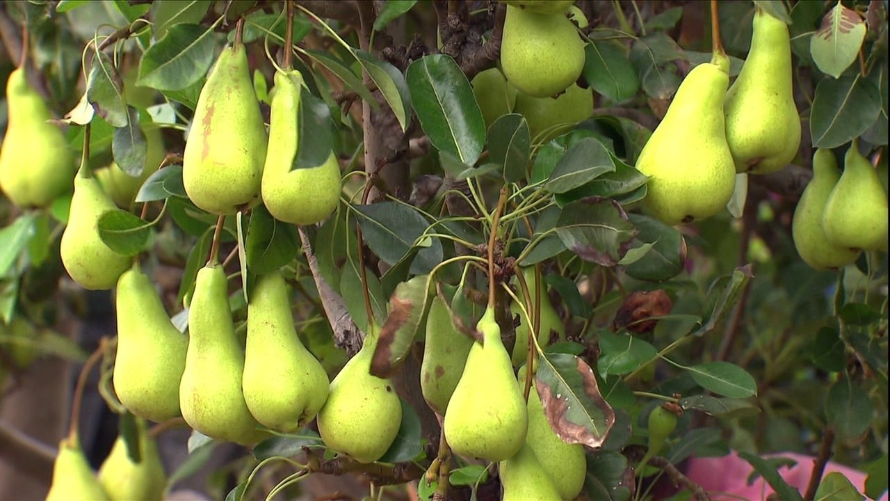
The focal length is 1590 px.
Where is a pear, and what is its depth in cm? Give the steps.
Pixel: (215, 365)
Edges: (206, 266), (222, 438)
Apparent size = √((222 - 206)² + (438 - 266)²) = 173 px
True size ≈ 10.5 cm
Depth = focal length × true size / apparent size = 1590 × 10.5 / 173 = 96.5 cm
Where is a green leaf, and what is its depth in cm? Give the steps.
Pixel: (447, 106)
Edges: (422, 57), (473, 163)
Apparent size = √((473 - 422)² + (163 - 57)²) = 118 px
True size ≈ 7.4 cm
Depth = focal length × true size / apparent size = 1590 × 7.4 / 118 = 99.7 cm
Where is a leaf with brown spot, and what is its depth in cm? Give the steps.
Pixel: (573, 400)
Edges: (545, 352), (598, 446)
Apparent size = √((598 - 545)² + (446 - 352)²) = 108 px
True size ≈ 6.2 cm
Depth = focal length × true size / apparent size = 1590 × 6.2 / 108 = 91.3 cm
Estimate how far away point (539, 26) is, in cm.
96.6
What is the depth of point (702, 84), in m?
0.953
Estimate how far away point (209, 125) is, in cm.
90.5
